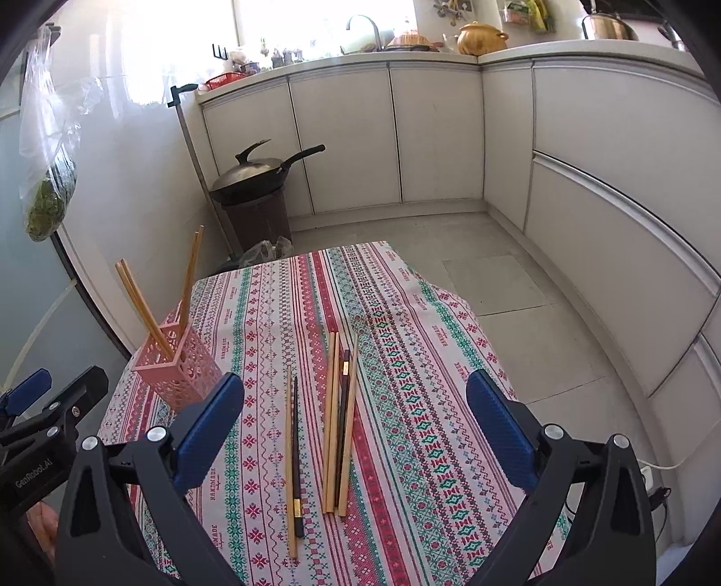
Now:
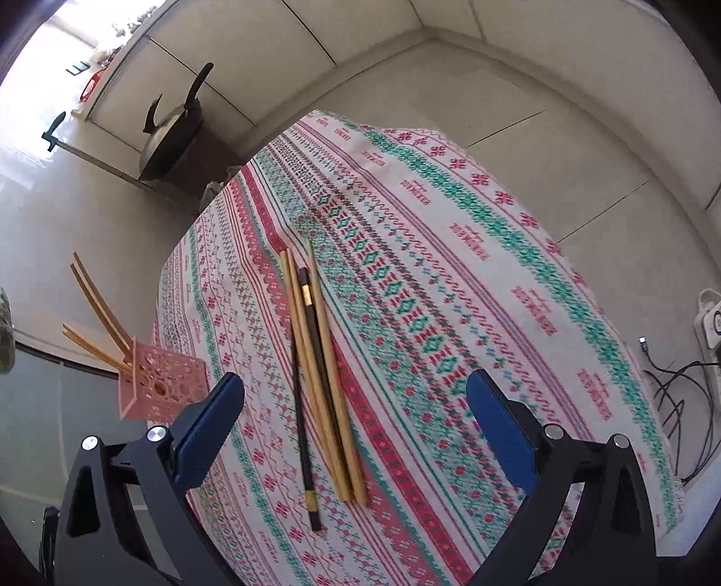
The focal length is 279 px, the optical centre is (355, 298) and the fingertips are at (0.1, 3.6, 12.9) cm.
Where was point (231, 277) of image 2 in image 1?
[281, 328]
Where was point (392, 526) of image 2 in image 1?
[357, 540]
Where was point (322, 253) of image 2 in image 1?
[364, 347]
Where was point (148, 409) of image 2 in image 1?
[168, 379]
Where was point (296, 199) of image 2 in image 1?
[356, 302]
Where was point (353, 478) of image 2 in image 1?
[341, 497]
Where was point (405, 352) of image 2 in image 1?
[404, 424]
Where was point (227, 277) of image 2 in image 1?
[276, 326]
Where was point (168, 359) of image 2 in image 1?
[203, 355]
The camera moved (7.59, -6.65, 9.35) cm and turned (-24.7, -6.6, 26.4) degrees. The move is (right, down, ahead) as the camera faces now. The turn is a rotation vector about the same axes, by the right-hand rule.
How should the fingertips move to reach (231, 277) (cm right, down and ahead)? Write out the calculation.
In image 1: (281, 328)
Lens distortion: too large to triangulate
Depth by eye ≈ 31.2 cm
Right of the camera ≈ -15.0 cm
Down from the camera ≈ -2.5 cm
Offset = (right, down, depth) - fingertips = (-15.0, -2.5, 31.2) - (0.1, 3.6, 12.9) = (-15.1, -6.1, 18.3) cm
Between the fingers? no
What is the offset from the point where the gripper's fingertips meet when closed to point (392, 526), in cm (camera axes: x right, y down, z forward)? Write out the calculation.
In image 1: (357, 540)
Lens distortion: large, but it has little effect on this depth
With the camera's turn undone = (357, 540) rotated by (24.7, 6.6, -26.4) degrees = (448, 359)
Disparity in y = 359 - 526 = -167 px
Pixels from centre = 359 - 298 = 61 px
Depth = (focal length · move down - pixels from centre · move ahead) / disparity = (279 · (-6.65) - 61 · 9.35) / (-167) = (-1855.35 - 570.35) / (-167) = -2425.7 / (-167) = 14.5 cm
Right of the camera ≈ 2.6 cm
Down from the camera ≈ 16.1 cm
Offset = (right, down, depth) - fingertips = (2.6, 16.1, 14.5) - (0.1, 3.6, 12.9) = (2.5, 12.5, 1.6) cm
Between the fingers? no
